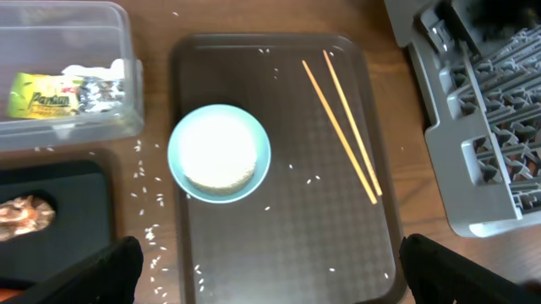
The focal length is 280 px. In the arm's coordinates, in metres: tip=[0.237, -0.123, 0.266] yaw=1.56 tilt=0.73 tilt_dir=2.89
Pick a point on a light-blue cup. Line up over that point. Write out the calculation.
Light-blue cup: pixel (235, 112)
Where the gripper would land: (227, 229)
Gap right in the image ≈ 0.000 m
Gap up in the image ≈ 0.142 m
Image right, in the arm's axes = (cos(yaw), sin(yaw)) = (cos(1.56), sin(1.56)) = (0.011, 1.000)
Image up, in the arm's axes = (-sin(yaw), cos(yaw)) = (-1.000, 0.011)
Move = gap right × image right + gap up × image up = 0.000 × (0.011, 1.000) + 0.142 × (-1.000, 0.011) = (-0.142, 0.002) m
Target = tip + move = (0.237, -0.123) + (-0.142, 0.002) = (0.095, -0.121) m
Distance to move = √((-0.142)² + 0.002²) = 0.142 m
Already lined up (within 0.02 m)? 0.142 ≥ 0.02, so no
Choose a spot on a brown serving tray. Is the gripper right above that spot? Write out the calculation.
Brown serving tray: pixel (307, 252)
Where the gripper would land: (227, 229)
Gap right in the image ≈ 0.105 m
Gap up in the image ≈ -0.029 m
Image right, in the arm's axes = (cos(yaw), sin(yaw)) = (cos(1.56), sin(1.56)) = (0.011, 1.000)
Image up, in the arm's axes = (-sin(yaw), cos(yaw)) = (-1.000, 0.011)
Move = gap right × image right + gap up × image up = 0.105 × (0.011, 1.000) + (-0.029) × (-1.000, 0.011) = (0.030, 0.105) m
Target = tip + move = (0.237, -0.123) + (0.030, 0.105) = (0.267, -0.018) m
Distance to move = √(0.030² + 0.105²) = 0.109 m
Lined up (within 0.02 m)? 0.109 ≥ 0.02, so no
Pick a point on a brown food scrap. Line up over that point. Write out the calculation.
Brown food scrap: pixel (27, 214)
Where the gripper would land: (227, 229)
Gap right in the image ≈ -0.218 m
Gap up in the image ≈ 0.016 m
Image right, in the arm's axes = (cos(yaw), sin(yaw)) = (cos(1.56), sin(1.56)) = (0.011, 1.000)
Image up, in the arm's axes = (-sin(yaw), cos(yaw)) = (-1.000, 0.011)
Move = gap right × image right + gap up × image up = -0.218 × (0.011, 1.000) + 0.016 × (-1.000, 0.011) = (-0.018, -0.218) m
Target = tip + move = (0.237, -0.123) + (-0.018, -0.218) = (0.219, -0.341) m
Distance to move = √((-0.018)² + (-0.218)²) = 0.219 m
Already lined up (within 0.02 m)? 0.219 ≥ 0.02, so no
